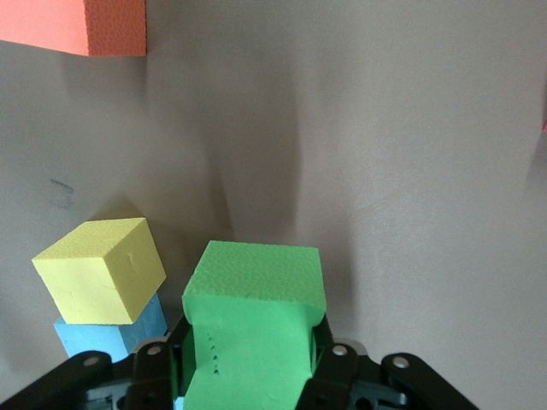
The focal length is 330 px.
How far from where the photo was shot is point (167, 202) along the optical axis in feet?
0.877

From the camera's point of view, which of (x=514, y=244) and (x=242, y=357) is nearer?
(x=242, y=357)

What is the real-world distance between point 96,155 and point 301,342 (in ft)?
0.716

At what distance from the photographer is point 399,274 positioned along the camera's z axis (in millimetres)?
263

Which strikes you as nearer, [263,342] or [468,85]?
[263,342]

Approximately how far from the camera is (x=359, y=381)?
105 millimetres

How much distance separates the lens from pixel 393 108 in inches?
8.30

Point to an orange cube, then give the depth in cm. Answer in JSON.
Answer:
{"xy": [77, 26], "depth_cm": 16.1}

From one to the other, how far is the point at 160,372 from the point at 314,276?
7.2 cm

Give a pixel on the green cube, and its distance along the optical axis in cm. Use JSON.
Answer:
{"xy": [253, 291], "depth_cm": 13.4}

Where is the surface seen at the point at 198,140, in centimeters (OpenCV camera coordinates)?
(-5.6, -5.0, 24.0)

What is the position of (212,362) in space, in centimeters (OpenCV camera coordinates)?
(-2.7, 6.5, 14.0)

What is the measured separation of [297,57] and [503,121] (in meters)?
0.135

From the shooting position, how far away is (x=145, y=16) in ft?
0.686

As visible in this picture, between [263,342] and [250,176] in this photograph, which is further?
[250,176]

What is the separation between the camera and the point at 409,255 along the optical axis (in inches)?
10.01

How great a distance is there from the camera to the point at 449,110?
0.206m

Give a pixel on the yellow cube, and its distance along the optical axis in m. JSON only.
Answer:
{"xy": [102, 269], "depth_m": 0.229}

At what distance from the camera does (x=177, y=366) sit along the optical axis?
12.0 centimetres

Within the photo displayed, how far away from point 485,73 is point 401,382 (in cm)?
18.5
